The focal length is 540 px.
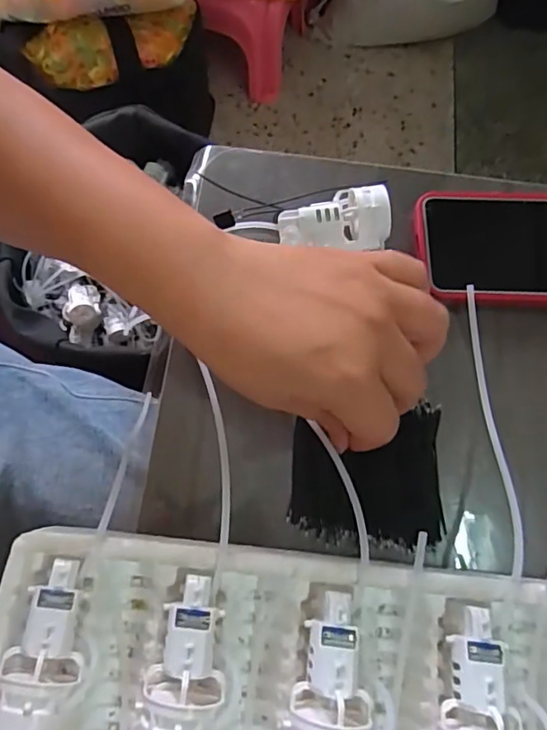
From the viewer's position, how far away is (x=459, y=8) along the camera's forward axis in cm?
125.1

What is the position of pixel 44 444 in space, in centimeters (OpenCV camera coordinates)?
(-16.1, 5.5, 37.9)

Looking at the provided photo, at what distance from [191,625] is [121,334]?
1.752ft

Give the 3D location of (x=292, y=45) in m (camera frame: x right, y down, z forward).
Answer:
(0.051, -0.845, 1.368)

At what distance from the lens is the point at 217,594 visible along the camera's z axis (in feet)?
0.904

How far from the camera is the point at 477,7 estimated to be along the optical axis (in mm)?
1290

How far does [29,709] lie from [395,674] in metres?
0.171

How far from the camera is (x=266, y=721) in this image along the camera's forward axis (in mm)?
282

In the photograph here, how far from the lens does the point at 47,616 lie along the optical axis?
25.0cm

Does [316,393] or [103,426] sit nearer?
[316,393]

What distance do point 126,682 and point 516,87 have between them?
60.58 inches

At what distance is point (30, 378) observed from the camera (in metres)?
0.408

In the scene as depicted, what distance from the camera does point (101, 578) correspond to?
273 millimetres

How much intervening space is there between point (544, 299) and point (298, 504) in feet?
0.649

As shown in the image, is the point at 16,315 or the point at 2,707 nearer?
the point at 2,707

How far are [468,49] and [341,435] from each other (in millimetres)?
1405

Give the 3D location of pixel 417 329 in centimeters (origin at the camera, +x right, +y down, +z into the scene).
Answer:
(6.9, -1.8, 26.6)

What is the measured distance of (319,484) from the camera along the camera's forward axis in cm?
31.0

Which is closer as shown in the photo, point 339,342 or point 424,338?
point 339,342

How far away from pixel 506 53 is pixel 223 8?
0.714 m

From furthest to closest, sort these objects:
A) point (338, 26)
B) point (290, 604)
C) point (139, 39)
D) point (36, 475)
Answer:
1. point (338, 26)
2. point (139, 39)
3. point (36, 475)
4. point (290, 604)

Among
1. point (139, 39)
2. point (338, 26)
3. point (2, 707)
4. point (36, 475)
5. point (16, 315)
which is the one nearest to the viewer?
point (2, 707)

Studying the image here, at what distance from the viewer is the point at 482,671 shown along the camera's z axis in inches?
10.14
